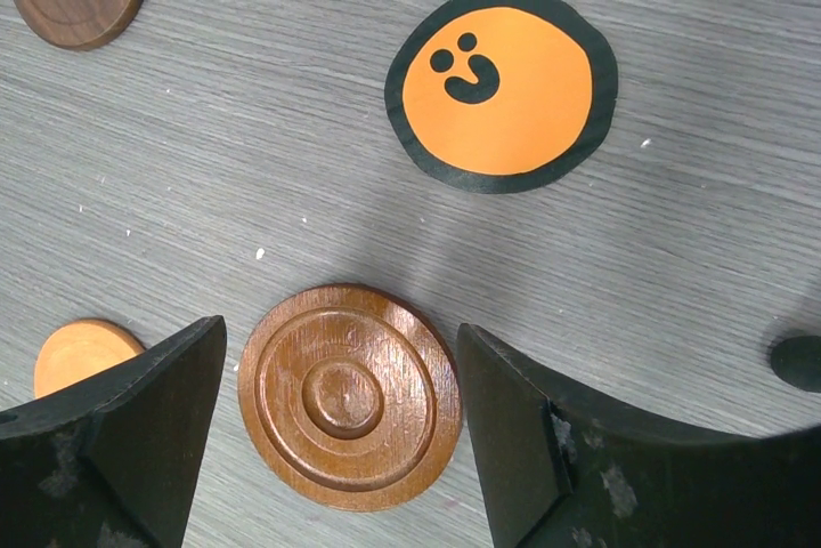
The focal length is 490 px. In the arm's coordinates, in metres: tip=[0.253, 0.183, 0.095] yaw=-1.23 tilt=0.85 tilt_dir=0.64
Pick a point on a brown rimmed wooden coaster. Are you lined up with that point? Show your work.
Brown rimmed wooden coaster: pixel (75, 23)
Where the gripper would land if lowered vertically: (390, 301)
Offset right in the picture ≈ -0.168 m
Offset up in the picture ≈ 0.138 m
Picture right, in the arm's axes = (cos(yaw), sin(yaw)) = (cos(-1.23), sin(-1.23)) = (0.334, -0.942)
Picture up, in the arm's axes = (-sin(yaw), cos(yaw)) = (0.942, 0.334)
Move = offset right × picture right + offset up × picture up = -0.168 × (0.334, -0.942) + 0.138 × (0.942, 0.334) = (0.074, 0.204) m
Goal = tip + move = (0.253, 0.183) + (0.074, 0.204) = (0.327, 0.387) m
Length of the move = √(0.074² + 0.204²) = 0.217 m
Lined up (within 0.02 m)? 0.217 ≥ 0.02, so no
